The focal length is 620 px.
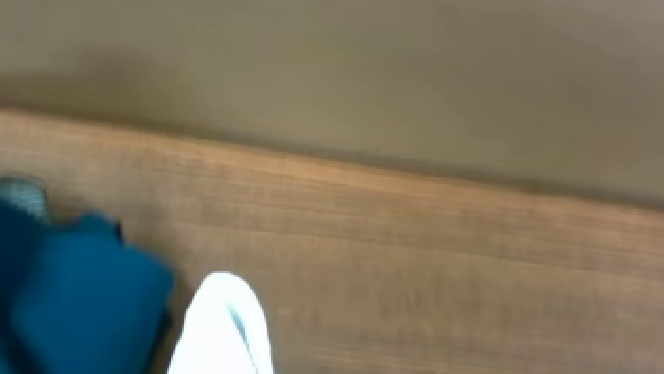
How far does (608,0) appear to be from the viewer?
18.6cm

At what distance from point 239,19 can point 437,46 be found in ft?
0.208

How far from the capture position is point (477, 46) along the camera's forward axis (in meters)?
0.205

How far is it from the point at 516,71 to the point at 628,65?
0.032m

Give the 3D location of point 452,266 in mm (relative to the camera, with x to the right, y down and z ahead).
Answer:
(46, 31, 245)

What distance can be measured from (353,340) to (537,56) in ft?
0.369

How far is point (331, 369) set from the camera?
0.216 m

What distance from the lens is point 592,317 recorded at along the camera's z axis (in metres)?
0.241

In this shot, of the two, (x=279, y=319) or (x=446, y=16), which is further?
(x=279, y=319)

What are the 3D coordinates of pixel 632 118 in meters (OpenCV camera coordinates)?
(0.102, -0.022, 0.227)

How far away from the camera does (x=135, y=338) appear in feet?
0.508

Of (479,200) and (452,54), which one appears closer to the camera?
(452,54)

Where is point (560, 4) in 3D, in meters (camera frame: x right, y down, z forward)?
(0.064, -0.051, 0.189)

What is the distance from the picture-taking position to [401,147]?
253 millimetres

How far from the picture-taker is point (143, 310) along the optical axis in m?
0.162

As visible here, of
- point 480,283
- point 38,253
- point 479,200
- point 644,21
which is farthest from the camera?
point 479,200

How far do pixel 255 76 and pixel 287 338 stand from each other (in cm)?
9.5

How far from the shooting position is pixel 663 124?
228mm

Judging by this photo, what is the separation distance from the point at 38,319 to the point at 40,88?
140 millimetres

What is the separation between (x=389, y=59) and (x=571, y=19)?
0.178ft

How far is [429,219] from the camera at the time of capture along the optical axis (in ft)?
0.836

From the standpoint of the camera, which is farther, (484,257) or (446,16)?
(484,257)

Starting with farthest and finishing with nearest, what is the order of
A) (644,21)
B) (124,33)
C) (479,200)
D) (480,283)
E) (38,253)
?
(479,200)
(480,283)
(124,33)
(644,21)
(38,253)
